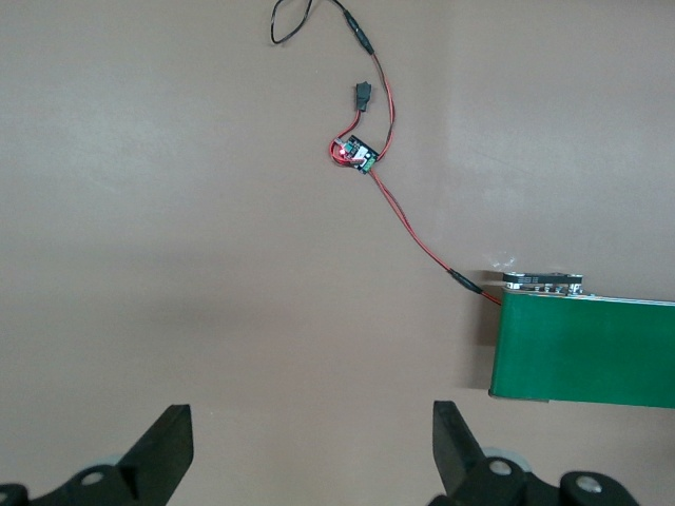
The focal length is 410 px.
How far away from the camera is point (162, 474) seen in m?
0.12

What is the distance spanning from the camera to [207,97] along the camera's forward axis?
0.58m

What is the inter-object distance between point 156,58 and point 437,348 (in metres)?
0.59

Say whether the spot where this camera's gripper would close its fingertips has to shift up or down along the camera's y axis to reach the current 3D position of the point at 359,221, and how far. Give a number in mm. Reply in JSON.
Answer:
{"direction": "up", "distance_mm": 115}

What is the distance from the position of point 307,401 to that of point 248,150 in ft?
1.30

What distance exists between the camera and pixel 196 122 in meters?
0.59

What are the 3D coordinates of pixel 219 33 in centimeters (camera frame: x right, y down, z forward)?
(-17.0, -31.6, 57.0)

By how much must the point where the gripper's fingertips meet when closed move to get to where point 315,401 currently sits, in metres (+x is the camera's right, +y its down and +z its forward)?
(-0.029, 0.166, 0.485)

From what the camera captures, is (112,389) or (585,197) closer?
(585,197)

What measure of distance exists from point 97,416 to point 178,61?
0.57 m

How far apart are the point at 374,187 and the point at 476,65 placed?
22.1 centimetres

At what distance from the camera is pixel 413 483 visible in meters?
0.67

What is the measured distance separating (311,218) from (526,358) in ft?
1.19

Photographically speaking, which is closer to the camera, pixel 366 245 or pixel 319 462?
pixel 366 245

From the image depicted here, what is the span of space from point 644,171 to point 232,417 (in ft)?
2.40

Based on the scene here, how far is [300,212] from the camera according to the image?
1.990 ft

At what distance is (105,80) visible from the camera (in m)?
0.58

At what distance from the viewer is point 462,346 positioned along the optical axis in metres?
0.64

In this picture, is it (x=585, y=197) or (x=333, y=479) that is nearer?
(x=585, y=197)

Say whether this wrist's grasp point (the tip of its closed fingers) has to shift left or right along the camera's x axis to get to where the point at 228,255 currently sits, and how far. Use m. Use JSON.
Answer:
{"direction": "left", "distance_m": 0.159}

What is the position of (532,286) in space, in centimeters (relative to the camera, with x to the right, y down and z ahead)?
(26.3, 3.9, 56.0)

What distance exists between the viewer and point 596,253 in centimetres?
61.1

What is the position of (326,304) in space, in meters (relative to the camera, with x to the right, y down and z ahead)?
(-0.022, 0.071, 0.626)

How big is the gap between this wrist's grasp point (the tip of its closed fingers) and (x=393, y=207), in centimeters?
46.9

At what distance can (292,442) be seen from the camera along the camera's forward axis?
66.0cm
